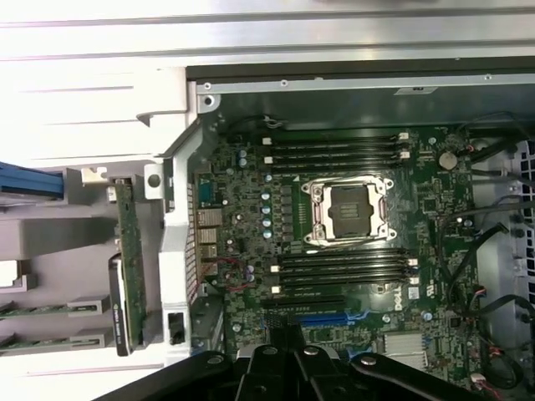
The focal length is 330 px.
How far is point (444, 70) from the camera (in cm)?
21.9
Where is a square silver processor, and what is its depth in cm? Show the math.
Position in the image: (348, 205)
Endpoints: (312, 213), (386, 208)
Apparent span = sqrt((386 - 312)**2 + (213 - 208)**2) = 74 px
Real span ~ 8.2 cm
Distance = focal length * real span / apparent span = 330 * 8.2 / 74 = 36.6 cm
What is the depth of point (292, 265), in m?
0.36
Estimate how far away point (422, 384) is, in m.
0.09
